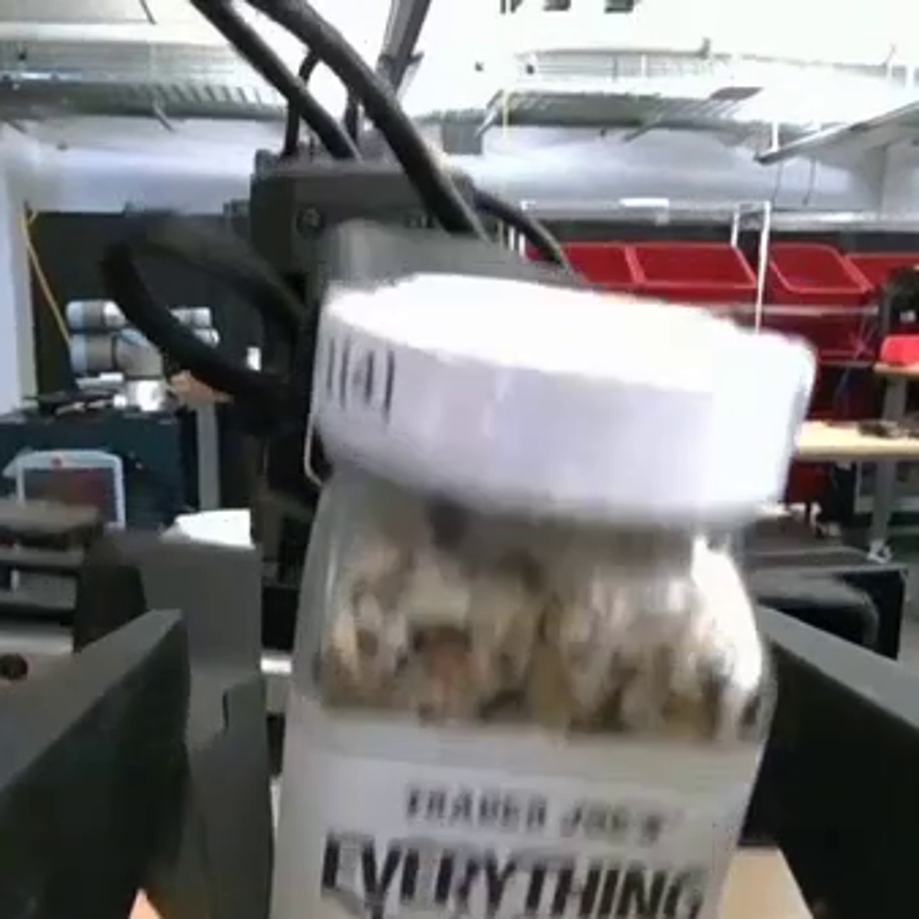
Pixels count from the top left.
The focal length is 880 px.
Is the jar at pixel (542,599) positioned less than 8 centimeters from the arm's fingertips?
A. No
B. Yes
B

